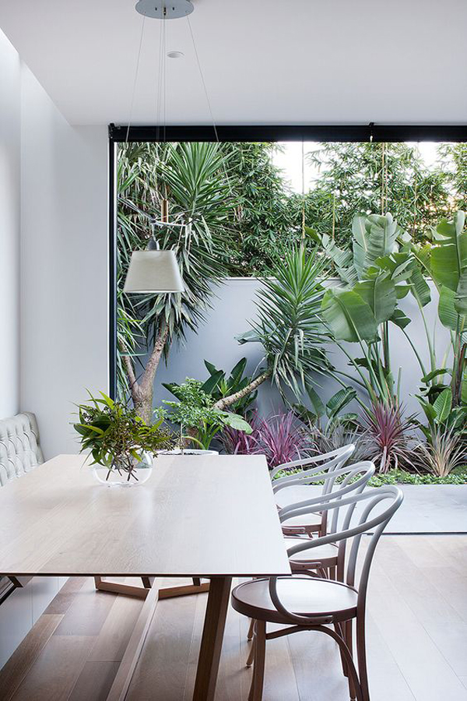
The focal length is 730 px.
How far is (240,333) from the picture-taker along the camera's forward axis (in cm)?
746

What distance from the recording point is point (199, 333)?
7426 millimetres

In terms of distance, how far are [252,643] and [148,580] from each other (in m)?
0.85

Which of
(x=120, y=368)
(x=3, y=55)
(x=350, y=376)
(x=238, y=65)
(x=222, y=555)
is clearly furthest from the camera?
(x=350, y=376)

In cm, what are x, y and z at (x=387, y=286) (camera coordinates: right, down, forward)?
(128, -54, 607)

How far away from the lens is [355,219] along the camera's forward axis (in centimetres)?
665

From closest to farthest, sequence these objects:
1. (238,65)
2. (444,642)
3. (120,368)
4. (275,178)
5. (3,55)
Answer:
(444,642) < (238,65) < (3,55) < (120,368) < (275,178)

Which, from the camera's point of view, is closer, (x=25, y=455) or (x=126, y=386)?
(x=25, y=455)

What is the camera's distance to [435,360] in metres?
7.24

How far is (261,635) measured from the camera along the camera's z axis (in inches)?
92.0

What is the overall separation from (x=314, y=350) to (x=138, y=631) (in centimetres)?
440

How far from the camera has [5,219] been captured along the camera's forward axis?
4652 mm

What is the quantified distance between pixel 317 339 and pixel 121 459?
4.36 metres

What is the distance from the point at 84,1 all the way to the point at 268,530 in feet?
7.78

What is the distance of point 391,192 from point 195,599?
20.1 feet

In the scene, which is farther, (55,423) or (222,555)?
(55,423)

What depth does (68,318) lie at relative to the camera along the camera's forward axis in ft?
16.2

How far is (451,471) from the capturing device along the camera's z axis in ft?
22.3

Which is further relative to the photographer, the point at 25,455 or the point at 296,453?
the point at 296,453

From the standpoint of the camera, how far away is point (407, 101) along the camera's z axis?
4430 mm

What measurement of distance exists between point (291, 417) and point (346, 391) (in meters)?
0.63

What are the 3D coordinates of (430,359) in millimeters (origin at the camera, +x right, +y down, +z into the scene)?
(1971, 90, 7293)

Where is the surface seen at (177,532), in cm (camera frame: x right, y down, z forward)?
(-17, 55, 221)
